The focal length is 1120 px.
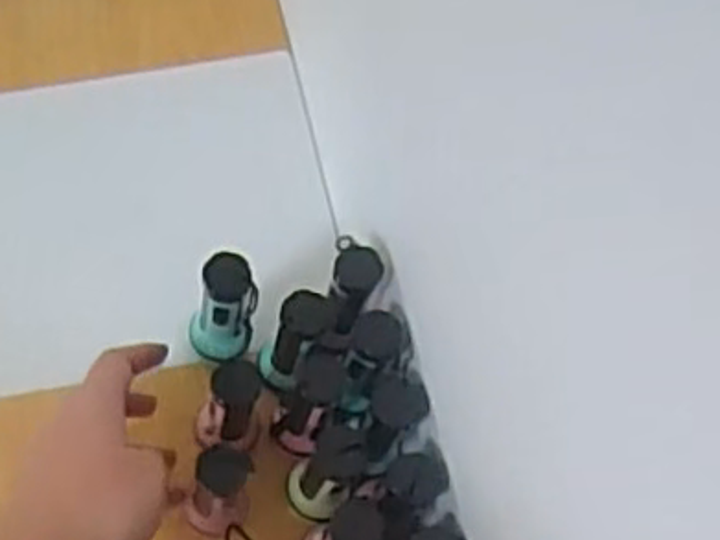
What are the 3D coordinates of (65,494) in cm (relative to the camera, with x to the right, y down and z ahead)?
(-12.7, 9.7, 46.9)

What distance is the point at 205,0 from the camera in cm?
76.3

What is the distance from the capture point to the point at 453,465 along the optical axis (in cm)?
54.5

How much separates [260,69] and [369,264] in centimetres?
21.1

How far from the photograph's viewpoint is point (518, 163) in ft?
1.749

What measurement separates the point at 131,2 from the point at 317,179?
0.601ft

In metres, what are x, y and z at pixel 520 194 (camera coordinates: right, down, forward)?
(0.074, -0.035, 0.532)

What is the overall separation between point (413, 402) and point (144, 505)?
14.7 centimetres

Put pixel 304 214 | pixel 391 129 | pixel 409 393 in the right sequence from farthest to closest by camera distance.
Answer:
pixel 304 214
pixel 391 129
pixel 409 393

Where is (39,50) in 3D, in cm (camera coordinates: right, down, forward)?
(-21.3, -14.7, 73.0)

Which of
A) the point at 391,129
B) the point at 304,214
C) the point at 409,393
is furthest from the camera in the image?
the point at 304,214

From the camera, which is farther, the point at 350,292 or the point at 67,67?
the point at 67,67

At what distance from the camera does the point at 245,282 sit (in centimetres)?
56.7

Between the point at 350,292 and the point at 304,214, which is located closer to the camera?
the point at 350,292

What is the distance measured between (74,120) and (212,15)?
120 millimetres

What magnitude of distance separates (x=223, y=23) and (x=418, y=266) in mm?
269

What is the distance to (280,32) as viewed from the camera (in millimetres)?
753

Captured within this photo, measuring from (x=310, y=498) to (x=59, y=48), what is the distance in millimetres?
351

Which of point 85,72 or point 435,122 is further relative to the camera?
point 85,72

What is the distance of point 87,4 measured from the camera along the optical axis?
2.464 feet

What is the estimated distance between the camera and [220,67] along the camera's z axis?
728 millimetres

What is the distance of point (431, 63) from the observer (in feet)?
1.960

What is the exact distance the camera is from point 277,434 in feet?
2.011
